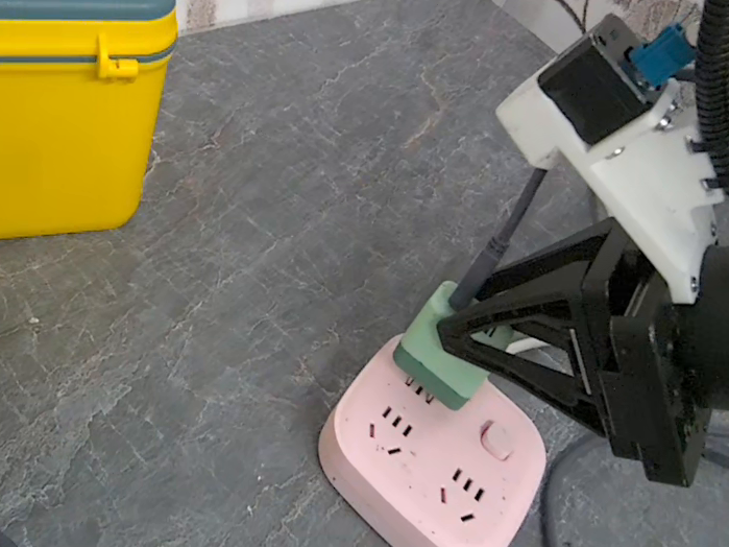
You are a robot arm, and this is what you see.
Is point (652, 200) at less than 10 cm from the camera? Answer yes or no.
No.
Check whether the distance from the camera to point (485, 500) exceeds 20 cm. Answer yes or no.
Yes.
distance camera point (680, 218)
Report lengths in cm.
Roughly 27.3 cm.
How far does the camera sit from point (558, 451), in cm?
Roughly 44.6 cm.
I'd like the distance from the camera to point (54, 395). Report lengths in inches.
Roughly 13.2 in.
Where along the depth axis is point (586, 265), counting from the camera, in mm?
Roughly 305 mm.
